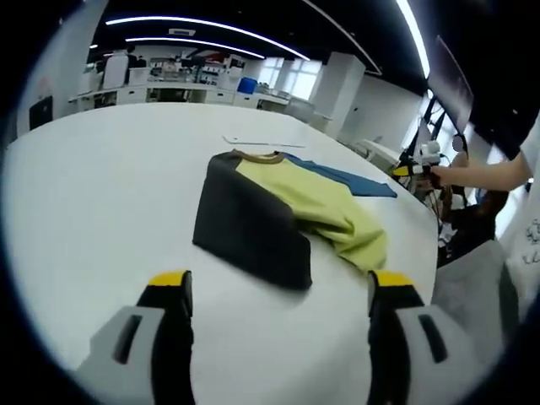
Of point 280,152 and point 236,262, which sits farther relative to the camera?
point 280,152

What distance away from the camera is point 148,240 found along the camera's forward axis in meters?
0.158

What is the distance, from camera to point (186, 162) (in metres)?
0.309

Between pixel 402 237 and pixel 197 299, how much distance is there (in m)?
0.422

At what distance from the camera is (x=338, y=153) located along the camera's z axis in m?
0.753

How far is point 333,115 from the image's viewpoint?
4106mm

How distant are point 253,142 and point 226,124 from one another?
0.582ft

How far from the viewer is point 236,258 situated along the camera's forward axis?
0.181 metres

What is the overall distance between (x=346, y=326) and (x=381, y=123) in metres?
5.465

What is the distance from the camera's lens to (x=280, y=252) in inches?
7.01

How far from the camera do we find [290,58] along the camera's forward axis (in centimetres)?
529.8

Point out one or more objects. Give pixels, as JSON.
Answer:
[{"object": "white worktop", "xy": [100, 186]}]

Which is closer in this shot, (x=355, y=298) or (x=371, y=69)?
(x=355, y=298)

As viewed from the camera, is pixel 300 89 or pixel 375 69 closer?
pixel 375 69

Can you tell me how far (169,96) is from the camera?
2272mm

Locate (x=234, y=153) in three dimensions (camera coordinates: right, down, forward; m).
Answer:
(-0.092, -0.097, 0.367)

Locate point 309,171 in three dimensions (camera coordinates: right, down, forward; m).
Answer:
(0.078, -0.069, 0.439)

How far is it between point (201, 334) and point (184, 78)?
3835 mm
